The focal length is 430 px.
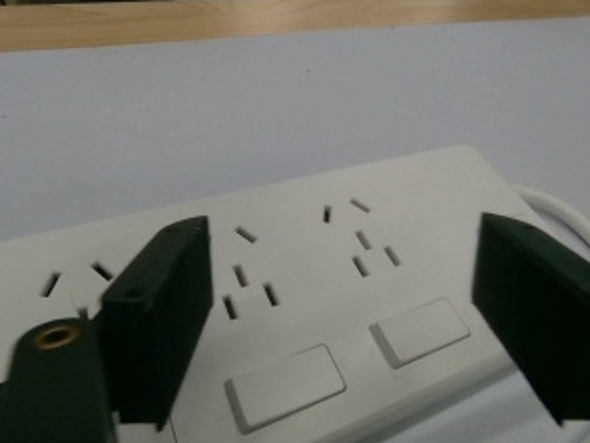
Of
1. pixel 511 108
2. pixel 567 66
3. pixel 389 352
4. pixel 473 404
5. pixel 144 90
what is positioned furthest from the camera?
pixel 567 66

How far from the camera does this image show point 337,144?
0.22 meters

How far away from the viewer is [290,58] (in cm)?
26.4

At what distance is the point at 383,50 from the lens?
289mm

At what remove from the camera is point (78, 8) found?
303mm

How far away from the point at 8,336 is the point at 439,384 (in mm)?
115

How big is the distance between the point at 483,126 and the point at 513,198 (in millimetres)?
88

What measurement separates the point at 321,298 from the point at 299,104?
135mm

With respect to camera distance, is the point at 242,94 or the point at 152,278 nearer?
the point at 152,278

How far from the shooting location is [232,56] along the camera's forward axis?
10.08 inches

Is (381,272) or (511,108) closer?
(381,272)

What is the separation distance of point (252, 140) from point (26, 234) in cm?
10.3

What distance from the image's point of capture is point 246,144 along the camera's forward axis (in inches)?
8.18

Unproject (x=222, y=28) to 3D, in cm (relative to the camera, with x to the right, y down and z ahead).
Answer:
(-5.3, -14.0, 31.5)

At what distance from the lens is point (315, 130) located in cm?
22.2

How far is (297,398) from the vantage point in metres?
0.11

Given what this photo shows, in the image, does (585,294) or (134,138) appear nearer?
(585,294)

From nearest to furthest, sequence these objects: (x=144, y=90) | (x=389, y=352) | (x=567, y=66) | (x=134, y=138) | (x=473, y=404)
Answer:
(x=389, y=352) → (x=473, y=404) → (x=134, y=138) → (x=144, y=90) → (x=567, y=66)

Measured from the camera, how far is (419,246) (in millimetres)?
150

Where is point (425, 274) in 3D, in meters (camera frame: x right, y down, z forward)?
(0.043, 0.017, 0.143)

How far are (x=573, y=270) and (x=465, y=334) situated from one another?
6.3 centimetres

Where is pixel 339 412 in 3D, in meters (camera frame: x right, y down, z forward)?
(0.012, 0.049, 0.111)

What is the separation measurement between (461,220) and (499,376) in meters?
0.06
